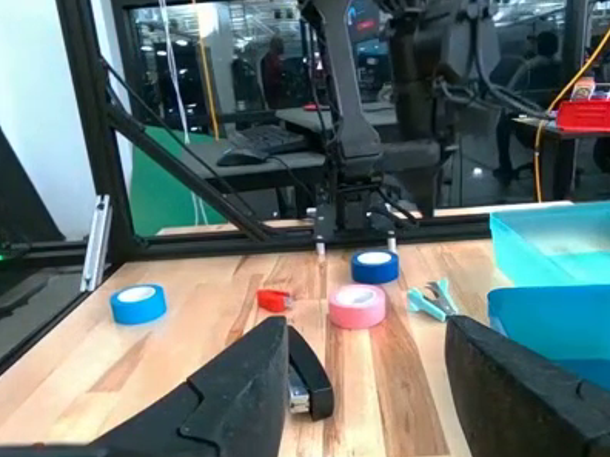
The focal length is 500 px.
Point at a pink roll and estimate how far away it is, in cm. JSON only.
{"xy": [361, 305], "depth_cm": 51.8}
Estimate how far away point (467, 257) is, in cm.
69.6
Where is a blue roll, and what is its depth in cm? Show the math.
Position in the image: (375, 265)
Endpoints: (351, 267), (398, 267)
Size in pixels = 398 − 351 = 47 px
Real size ≈ 5.8 cm
Distance from the camera = focal length × real size ÷ size in pixels = 500 × 5.8 ÷ 47 = 61.7 cm
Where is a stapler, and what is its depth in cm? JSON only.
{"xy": [308, 386], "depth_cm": 38.3}
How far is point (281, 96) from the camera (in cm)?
350.5
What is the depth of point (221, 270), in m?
0.718
